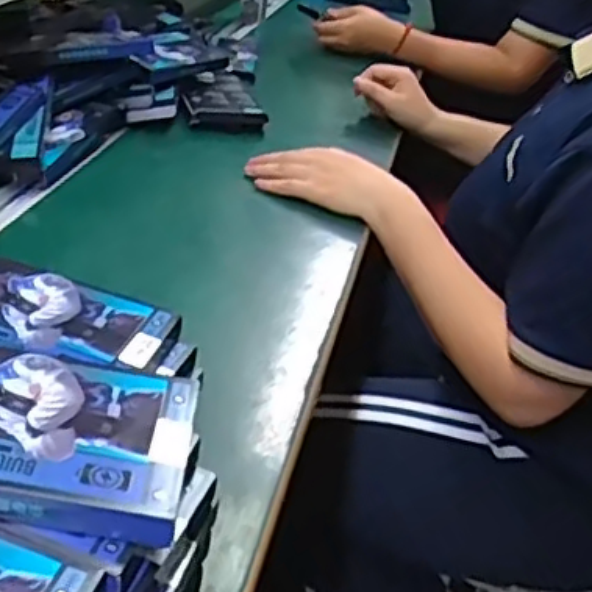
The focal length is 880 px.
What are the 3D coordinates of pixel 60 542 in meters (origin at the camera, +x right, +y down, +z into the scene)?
(-0.097, 0.100, 0.365)

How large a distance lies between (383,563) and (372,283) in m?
0.321

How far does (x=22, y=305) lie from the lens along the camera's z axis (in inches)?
19.81

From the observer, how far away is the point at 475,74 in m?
1.471

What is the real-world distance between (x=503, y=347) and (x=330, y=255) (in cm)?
17.9

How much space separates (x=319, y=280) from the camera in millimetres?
844

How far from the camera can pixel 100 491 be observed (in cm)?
37.5

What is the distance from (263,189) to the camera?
2.955 ft

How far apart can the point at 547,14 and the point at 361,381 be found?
726 mm

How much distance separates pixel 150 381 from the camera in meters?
0.440

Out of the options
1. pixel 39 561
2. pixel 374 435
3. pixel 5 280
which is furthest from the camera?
pixel 374 435

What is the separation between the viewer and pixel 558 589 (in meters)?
1.050

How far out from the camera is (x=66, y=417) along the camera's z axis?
1.326ft

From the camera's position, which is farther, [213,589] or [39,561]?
[213,589]

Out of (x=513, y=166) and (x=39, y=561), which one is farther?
(x=513, y=166)

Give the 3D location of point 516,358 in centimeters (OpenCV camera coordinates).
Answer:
(18.8, 5.1, 79.3)

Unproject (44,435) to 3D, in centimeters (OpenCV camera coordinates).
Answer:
(-11.2, 6.1, 39.2)

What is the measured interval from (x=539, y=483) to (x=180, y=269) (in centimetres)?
44.2

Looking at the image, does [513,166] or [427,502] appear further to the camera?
[427,502]

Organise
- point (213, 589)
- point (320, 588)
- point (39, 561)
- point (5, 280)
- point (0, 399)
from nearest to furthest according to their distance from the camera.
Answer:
point (39, 561)
point (0, 399)
point (213, 589)
point (5, 280)
point (320, 588)

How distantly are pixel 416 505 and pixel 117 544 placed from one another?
0.681m

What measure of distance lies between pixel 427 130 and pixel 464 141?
0.051 meters

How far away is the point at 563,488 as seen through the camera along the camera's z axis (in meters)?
0.960
